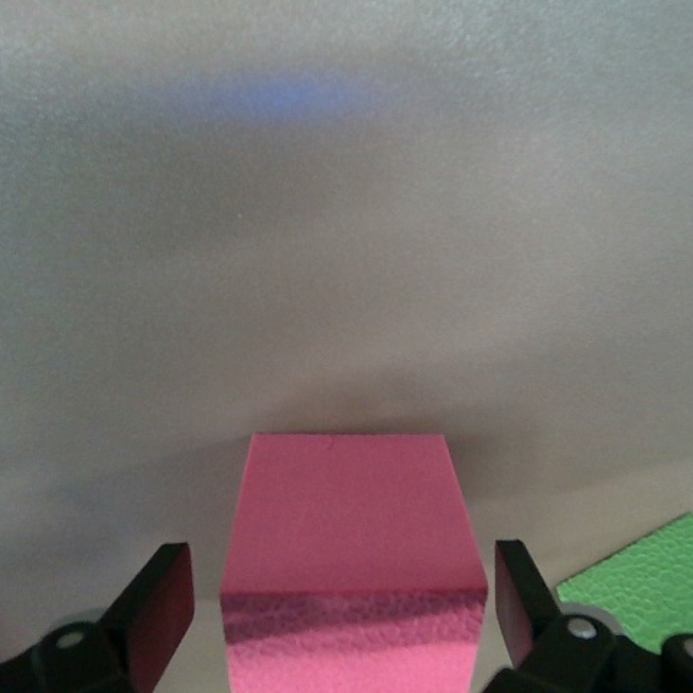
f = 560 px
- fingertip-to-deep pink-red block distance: 4 centimeters
